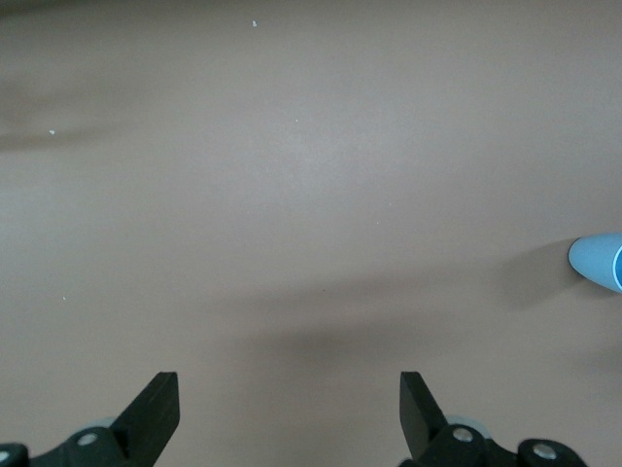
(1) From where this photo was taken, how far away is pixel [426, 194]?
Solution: Roughly 528 mm.
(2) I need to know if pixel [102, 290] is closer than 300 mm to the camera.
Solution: No.
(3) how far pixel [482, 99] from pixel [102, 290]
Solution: Roughly 614 mm.
